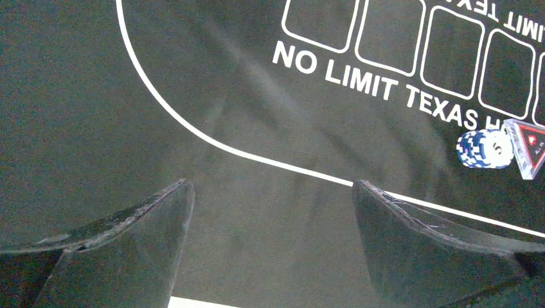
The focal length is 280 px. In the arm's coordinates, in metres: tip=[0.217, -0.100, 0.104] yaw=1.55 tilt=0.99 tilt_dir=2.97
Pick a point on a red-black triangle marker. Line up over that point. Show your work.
Red-black triangle marker: pixel (527, 134)
Spot straight below the gripper: (246, 184)
Gap right in the picture ≈ 0.315 m
Gap up in the picture ≈ 0.055 m
Picture right, in the arm's axes = (cos(yaw), sin(yaw)) = (cos(1.55), sin(1.55)) = (0.021, 1.000)
Picture up, in the arm's axes = (-sin(yaw), cos(yaw)) = (-1.000, 0.021)
Move = gap right × picture right + gap up × picture up = 0.315 × (0.021, 1.000) + 0.055 × (-1.000, 0.021) = (-0.048, 0.316) m
Goal = tip + move = (0.217, -0.100) + (-0.048, 0.316) = (0.169, 0.216) m
Length of the move = √((-0.048)² + 0.316²) = 0.320 m
Already lined up (within 0.02 m)? 0.320 ≥ 0.02, so no
